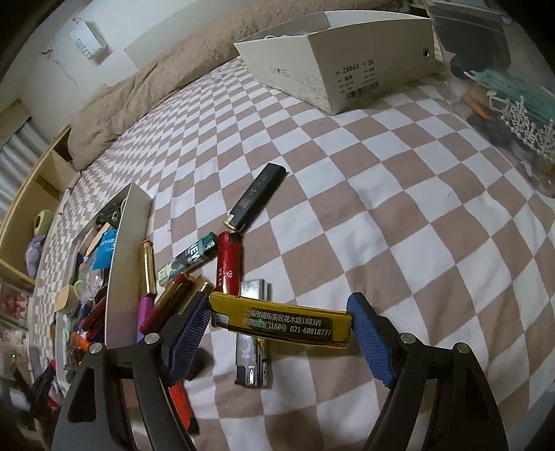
Q: From where this photo was taken, how far away is point column 178, row 114?
A: roughly 47.4 cm
Q: Between point column 416, row 135 and point column 431, row 187, which is further from where the shot was taken?
A: point column 416, row 135
Q: Find the depth of point column 299, row 82.
A: roughly 23.7 cm
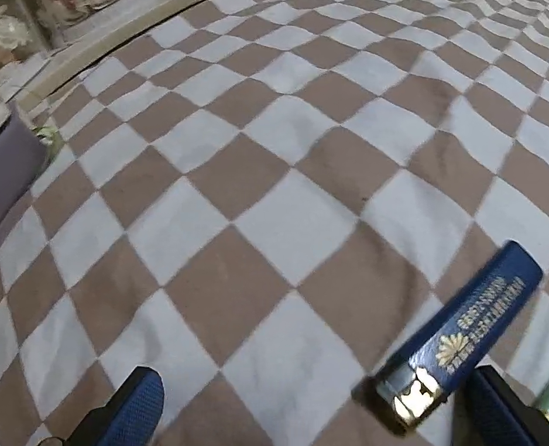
Q: From where this photo was taken, how far away is point column 401, row 133?
A: roughly 16.6 cm
Q: Between point column 393, row 418 and point column 61, row 157, which is further from where the shot was taken?
A: point column 61, row 157
Q: Find the depth of point column 91, row 187.
A: roughly 17.9 cm
